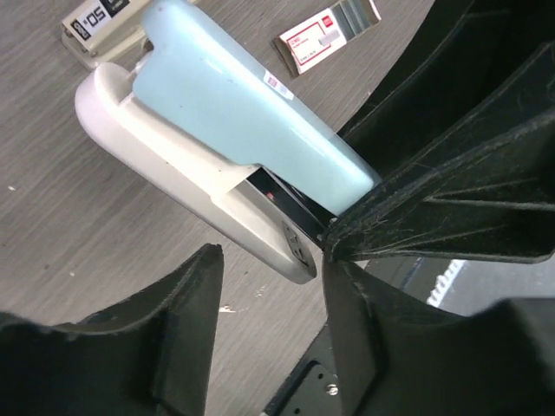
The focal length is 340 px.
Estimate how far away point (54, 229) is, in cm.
24.7
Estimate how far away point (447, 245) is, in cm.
12.1
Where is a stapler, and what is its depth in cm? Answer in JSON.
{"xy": [199, 119], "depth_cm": 8.3}
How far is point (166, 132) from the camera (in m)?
0.084
